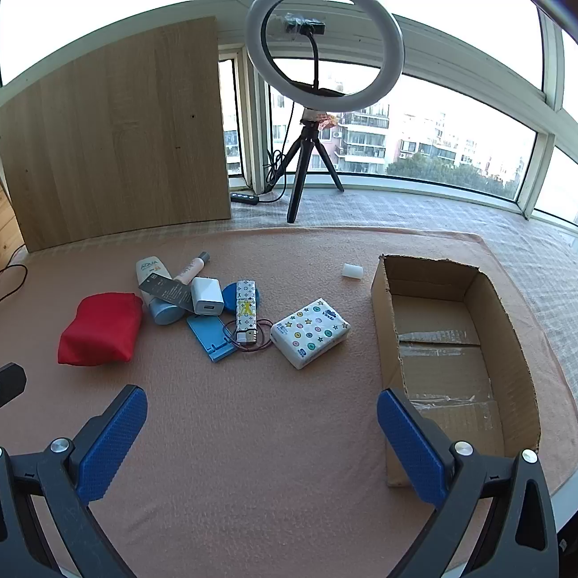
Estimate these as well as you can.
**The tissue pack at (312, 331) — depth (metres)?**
0.292 m

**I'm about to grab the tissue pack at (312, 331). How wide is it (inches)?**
3.1 in

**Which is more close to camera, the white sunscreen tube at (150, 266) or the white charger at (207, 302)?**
The white charger

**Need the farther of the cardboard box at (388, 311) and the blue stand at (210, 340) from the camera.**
The blue stand

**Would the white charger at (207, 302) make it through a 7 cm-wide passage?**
Yes

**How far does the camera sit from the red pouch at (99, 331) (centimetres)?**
28.1 cm

